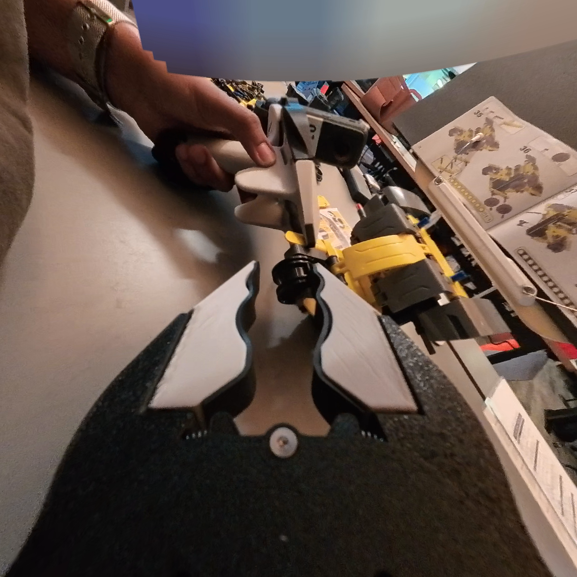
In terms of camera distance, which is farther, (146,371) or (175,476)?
(146,371)

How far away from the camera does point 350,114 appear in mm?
2113

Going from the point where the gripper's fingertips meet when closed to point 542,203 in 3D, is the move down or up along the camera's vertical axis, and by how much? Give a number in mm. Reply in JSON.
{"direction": "up", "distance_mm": 96}

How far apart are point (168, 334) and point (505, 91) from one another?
560 millimetres

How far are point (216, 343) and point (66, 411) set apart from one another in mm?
89

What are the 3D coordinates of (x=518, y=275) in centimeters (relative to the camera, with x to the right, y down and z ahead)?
(28.1, -1.6, 29.6)

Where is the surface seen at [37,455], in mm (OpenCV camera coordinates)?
(-102, 68, 98)

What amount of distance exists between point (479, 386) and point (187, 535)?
534 mm

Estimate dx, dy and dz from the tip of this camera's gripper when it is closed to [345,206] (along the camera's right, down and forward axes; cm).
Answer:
(11.3, -14.9, 32.9)

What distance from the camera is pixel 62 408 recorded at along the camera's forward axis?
109 millimetres

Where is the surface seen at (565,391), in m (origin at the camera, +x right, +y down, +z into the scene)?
(4.821, 1.787, 4.214)

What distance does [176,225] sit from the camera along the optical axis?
0.665 ft

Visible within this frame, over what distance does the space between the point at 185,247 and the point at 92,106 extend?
157 mm

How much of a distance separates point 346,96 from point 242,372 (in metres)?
2.679

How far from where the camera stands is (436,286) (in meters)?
0.143

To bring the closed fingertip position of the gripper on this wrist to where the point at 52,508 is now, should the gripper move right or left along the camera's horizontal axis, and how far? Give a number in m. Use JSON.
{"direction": "left", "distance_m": 0.045}

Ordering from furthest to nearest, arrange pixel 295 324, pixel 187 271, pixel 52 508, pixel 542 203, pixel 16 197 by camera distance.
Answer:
pixel 542 203 > pixel 295 324 > pixel 187 271 > pixel 16 197 > pixel 52 508

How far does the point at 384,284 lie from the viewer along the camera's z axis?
0.161 metres

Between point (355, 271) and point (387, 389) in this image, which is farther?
point (355, 271)

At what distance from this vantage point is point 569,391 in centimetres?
437.9

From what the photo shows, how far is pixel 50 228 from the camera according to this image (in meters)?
0.144

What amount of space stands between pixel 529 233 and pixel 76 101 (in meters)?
0.502

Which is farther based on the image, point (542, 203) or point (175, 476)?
point (542, 203)

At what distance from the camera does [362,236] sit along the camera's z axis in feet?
0.612

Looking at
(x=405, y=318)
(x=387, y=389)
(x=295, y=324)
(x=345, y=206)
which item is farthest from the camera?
(x=345, y=206)

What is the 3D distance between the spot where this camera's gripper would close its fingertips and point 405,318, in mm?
87

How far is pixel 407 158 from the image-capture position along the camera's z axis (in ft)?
6.106
